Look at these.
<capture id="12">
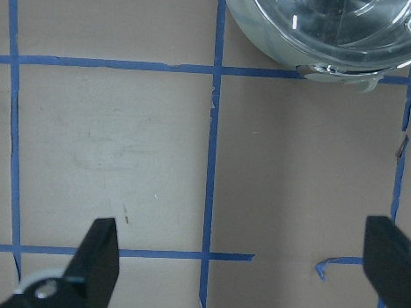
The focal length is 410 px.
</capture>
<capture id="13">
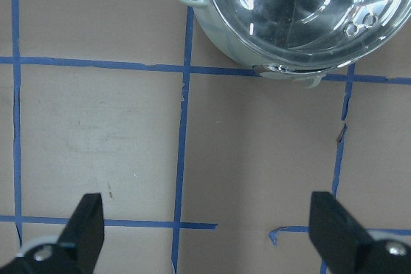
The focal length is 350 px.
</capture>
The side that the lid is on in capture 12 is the right.
